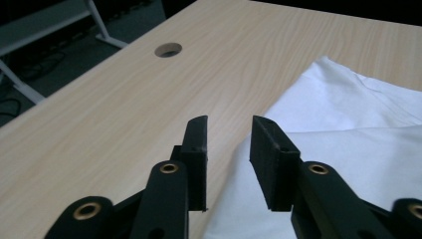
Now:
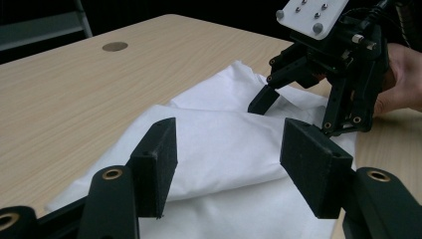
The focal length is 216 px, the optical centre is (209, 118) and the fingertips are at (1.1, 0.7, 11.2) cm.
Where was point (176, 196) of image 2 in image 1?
out of view
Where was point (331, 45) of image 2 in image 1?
out of view
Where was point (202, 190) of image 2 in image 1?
out of view
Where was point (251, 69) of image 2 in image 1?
[348, 68]
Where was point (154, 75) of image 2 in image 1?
[232, 85]
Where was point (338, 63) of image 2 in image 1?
out of view
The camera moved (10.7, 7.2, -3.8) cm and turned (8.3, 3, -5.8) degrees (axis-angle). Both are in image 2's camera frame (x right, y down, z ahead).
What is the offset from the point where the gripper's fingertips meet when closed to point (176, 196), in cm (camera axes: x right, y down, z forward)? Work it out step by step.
Match in image 1: out of view, so can't triangulate
Depth by eye ≈ 17.0 cm
Right of the camera = (x − centre x) × depth ÷ focal length = (176 − 209) × 17.0 ÷ 216 = -2.6 cm
Down from the camera = (y − centre y) × depth ÷ focal length = (196 − 118) × 17.0 ÷ 216 = 6.1 cm
From the fingertips = (right, down, depth) − fingertips = (-2.6, 6.1, 17.0) − (1.1, 0.7, 11.2) = (-3.7, 5.4, 5.8) cm
Would closing now pinch that exact spot? no
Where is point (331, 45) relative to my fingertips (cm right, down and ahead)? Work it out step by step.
Match in image 1: out of view, so can't triangulate
Depth by eye ≈ 18.7 cm
Right of the camera ≈ 10.7 cm
Down from the camera ≈ -6.4 cm
From the fingertips = (right, down, depth) − fingertips = (10.7, -6.4, 18.7) − (1.1, 0.7, 11.2) = (9.6, -7.1, 7.5) cm
Would closing now pinch that exact spot? no
